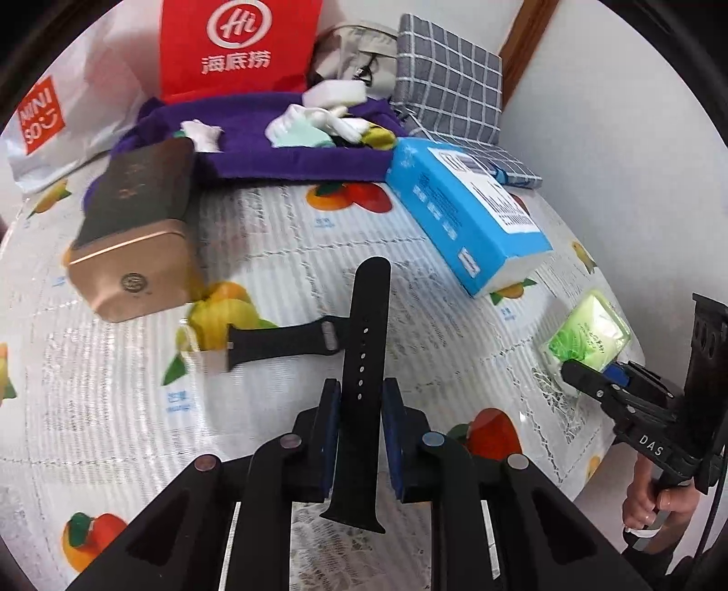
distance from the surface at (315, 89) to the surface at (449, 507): 38.1 centimeters
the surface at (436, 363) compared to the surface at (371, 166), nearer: the surface at (436, 363)
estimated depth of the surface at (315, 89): 25.2 centimeters
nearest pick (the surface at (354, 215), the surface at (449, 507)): the surface at (449, 507)
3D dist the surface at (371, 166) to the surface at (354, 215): 6.3 centimeters
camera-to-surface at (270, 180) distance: 23.2 centimeters
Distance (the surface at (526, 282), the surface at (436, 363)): 15.6 centimeters
